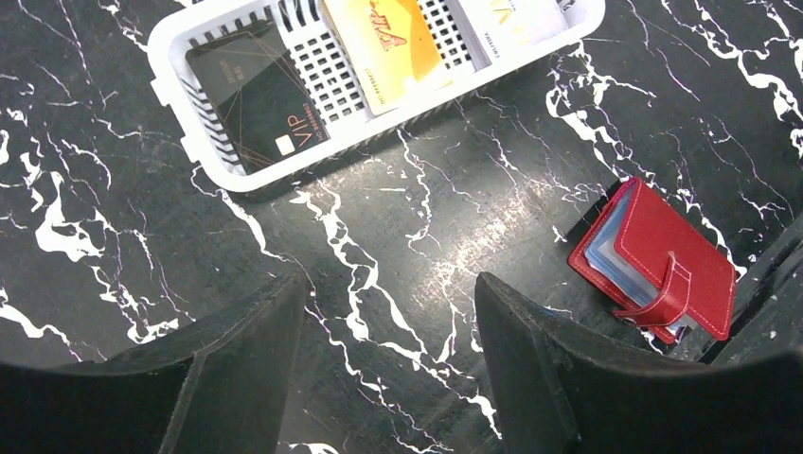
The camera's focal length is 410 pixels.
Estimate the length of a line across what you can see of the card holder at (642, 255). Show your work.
Real span ≈ 8.4 cm
Edge pixels: (622, 318), (699, 235)
Span in pixels = √((699 − 622)² + (318 − 235)²) = 113 px
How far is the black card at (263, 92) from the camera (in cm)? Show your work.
Real span ≈ 5.4 cm
Edge pixels: (217, 114), (297, 76)
Span in pixels = √((297 − 217)² + (114 − 76)²) = 89 px
Distance from the camera = focal length × real span / span in pixels = 410 × 5.4 / 89 = 24.9 cm
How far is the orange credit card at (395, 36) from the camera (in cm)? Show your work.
Real span ≈ 5.6 cm
Edge pixels: (349, 58), (426, 23)
Span in pixels = √((426 − 349)² + (58 − 23)²) = 85 px
Distance from the camera = focal length × real span / span in pixels = 410 × 5.6 / 85 = 27.0 cm
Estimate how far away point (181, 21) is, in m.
0.228
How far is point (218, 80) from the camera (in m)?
0.248
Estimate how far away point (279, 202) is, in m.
0.274
